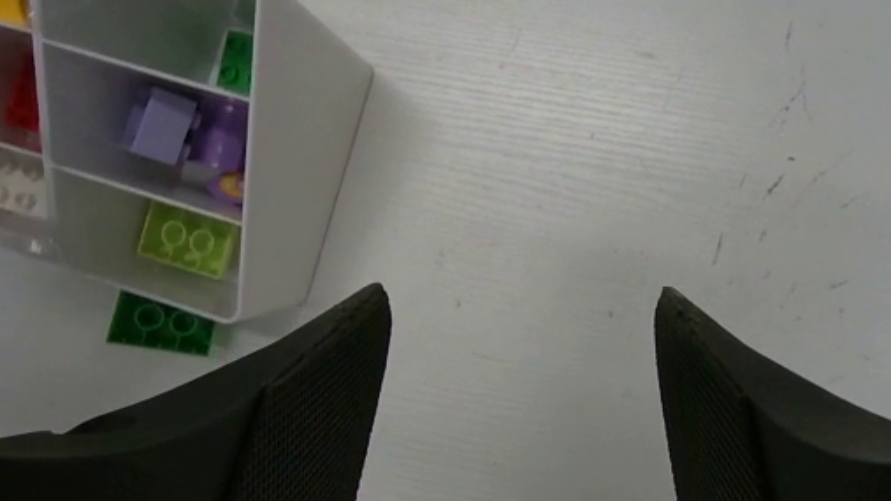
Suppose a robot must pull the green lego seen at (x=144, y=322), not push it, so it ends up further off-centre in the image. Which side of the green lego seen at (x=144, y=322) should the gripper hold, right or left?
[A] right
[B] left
B
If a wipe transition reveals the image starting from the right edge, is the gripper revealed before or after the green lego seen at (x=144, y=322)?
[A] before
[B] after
A
